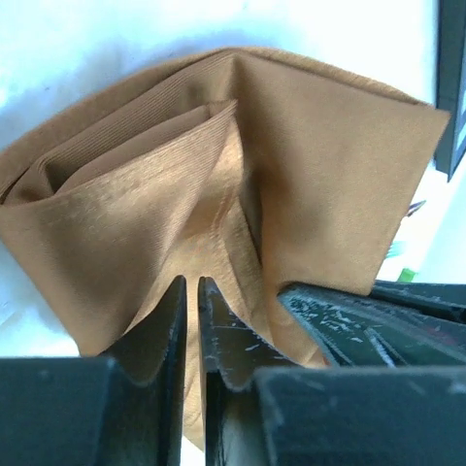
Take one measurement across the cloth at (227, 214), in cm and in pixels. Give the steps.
Actual size ≈ 13.2 cm
Edges: (62, 323), (408, 96)
Size in the image = √((408 - 62)² + (323 - 96)²) = 414 px
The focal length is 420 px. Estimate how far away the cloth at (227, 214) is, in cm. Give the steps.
Distance = focal length · actual size / size in the image = 420 · 13.2 / 414 = 13.4 cm
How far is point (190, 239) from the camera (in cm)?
16.0
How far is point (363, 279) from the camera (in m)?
0.169
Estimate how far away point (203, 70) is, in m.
0.128
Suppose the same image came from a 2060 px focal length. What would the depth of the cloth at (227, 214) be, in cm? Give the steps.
Distance = focal length · actual size / size in the image = 2060 · 13.2 / 414 = 65.7 cm
